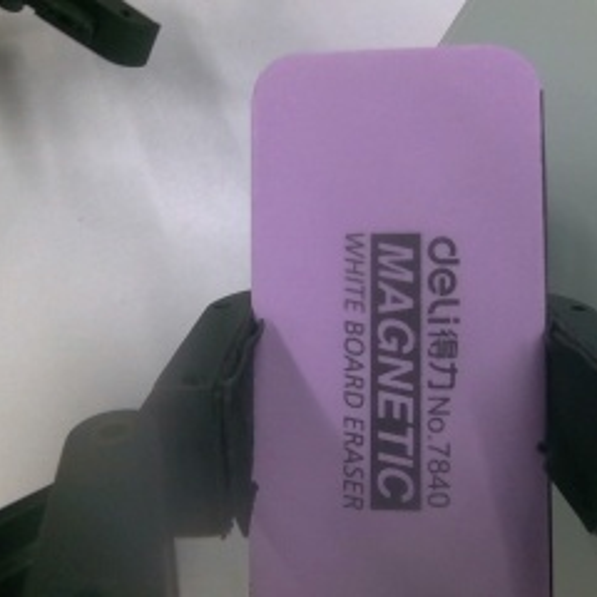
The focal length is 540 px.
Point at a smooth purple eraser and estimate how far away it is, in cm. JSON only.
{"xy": [401, 503], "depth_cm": 8.5}
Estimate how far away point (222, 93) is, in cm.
28.4
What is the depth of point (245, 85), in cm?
28.8
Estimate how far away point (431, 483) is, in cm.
8.5
